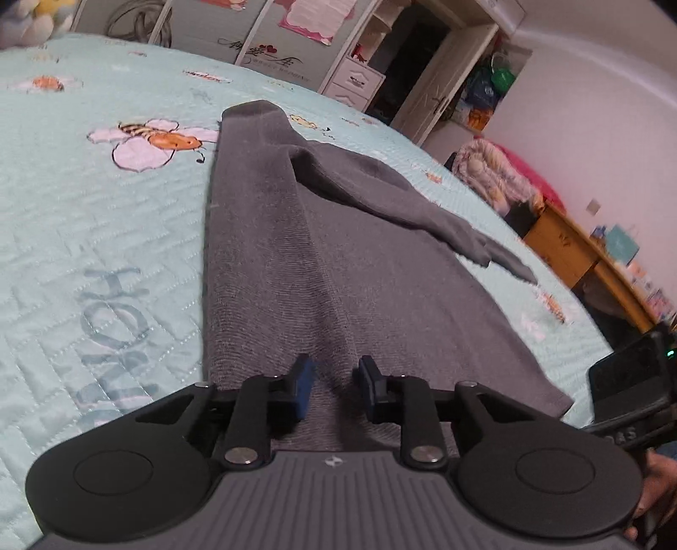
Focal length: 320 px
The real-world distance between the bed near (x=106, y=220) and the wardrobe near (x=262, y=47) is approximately 232.5 cm.
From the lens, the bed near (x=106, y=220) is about 16.6 cm away.
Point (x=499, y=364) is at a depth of 24.9 cm.
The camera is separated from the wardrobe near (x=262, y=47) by 173.3 cm.
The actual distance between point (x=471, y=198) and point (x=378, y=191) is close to 80.1 cm.
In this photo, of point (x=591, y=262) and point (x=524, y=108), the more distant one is point (x=524, y=108).
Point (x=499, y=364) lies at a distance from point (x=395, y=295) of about 11.5 cm.
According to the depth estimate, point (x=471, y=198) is 104.6 cm from the camera.
